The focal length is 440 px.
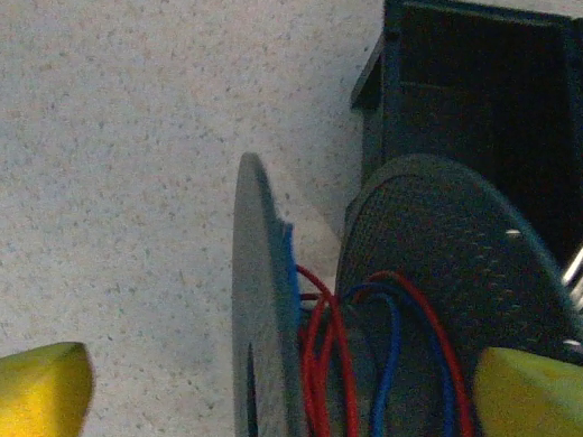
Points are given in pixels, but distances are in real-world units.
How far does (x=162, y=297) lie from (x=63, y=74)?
17.6 cm

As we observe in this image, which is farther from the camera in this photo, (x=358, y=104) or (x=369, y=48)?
(x=369, y=48)

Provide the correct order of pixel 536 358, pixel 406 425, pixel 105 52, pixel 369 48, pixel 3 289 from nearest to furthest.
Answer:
pixel 536 358
pixel 406 425
pixel 3 289
pixel 105 52
pixel 369 48

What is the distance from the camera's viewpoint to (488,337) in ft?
0.43

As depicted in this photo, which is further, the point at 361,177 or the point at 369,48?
the point at 369,48

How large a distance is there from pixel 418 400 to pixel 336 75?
253mm

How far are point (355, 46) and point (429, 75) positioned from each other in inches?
2.61

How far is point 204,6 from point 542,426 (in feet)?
1.13

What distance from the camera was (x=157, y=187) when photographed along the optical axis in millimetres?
290

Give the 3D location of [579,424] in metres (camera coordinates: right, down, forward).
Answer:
(0.043, 0.030, 0.066)

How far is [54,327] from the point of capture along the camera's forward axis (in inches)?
10.20

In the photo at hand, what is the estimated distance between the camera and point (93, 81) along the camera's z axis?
304mm

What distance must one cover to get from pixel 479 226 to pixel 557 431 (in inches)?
2.89

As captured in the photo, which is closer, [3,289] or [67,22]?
[3,289]

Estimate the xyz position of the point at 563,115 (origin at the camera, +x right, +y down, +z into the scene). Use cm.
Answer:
(15.5, -5.9, 25.1)

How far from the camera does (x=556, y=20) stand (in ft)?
0.87

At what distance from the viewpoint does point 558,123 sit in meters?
0.25

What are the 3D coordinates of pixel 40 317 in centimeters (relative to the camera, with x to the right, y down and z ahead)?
(-15.3, 6.0, 26.0)

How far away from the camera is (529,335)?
0.12 metres

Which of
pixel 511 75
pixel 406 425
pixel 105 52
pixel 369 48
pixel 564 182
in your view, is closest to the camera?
pixel 406 425

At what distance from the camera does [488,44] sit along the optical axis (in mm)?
272

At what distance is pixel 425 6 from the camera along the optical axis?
0.25 metres

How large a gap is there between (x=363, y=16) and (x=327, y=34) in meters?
0.04
